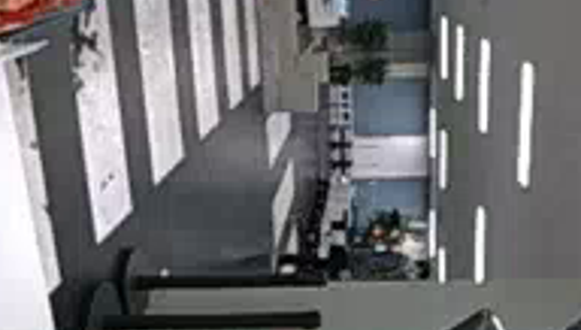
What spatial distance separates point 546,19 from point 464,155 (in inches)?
178.49

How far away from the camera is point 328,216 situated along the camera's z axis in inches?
436.16

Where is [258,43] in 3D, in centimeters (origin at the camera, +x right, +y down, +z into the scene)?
(-30.7, -121.3, 657.0)

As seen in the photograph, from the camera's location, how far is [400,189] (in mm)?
14145

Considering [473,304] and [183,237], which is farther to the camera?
[183,237]

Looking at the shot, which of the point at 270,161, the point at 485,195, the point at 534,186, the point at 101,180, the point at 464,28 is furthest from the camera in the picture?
the point at 464,28

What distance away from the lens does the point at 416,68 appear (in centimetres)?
1360.7

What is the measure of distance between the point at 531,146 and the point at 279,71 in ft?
8.927

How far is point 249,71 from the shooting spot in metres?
6.043

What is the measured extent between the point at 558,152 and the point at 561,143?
0.100 metres

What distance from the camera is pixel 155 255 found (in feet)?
11.106

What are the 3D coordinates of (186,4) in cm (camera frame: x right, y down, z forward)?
(-62.1, -96.8, 397.5)

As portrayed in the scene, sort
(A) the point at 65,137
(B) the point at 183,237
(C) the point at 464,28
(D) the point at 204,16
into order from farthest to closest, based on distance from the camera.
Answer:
(C) the point at 464,28, (D) the point at 204,16, (B) the point at 183,237, (A) the point at 65,137

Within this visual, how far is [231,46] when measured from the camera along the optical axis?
5.262 meters

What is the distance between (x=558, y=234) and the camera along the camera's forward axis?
5.390 meters

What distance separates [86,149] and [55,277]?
1.712ft

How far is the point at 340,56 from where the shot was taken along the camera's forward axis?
13814 millimetres

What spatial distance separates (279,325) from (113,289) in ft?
2.318

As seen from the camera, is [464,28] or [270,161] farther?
[464,28]

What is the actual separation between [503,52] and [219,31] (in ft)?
13.052

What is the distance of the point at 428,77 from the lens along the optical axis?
13.612 metres

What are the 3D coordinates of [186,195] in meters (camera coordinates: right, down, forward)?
(-0.609, 0.177, 3.930)

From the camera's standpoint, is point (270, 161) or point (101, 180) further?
point (270, 161)
